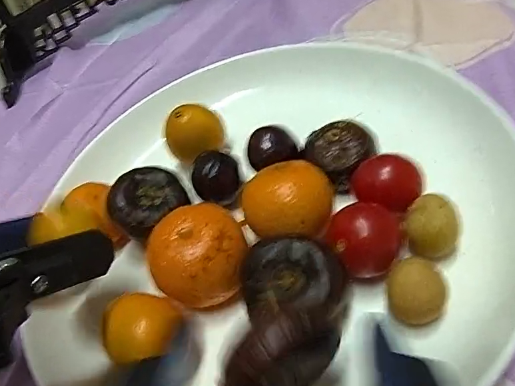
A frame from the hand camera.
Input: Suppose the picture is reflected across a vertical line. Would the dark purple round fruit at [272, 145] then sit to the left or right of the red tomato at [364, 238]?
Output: Right
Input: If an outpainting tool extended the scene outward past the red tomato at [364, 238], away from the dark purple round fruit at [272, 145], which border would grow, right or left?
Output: Right
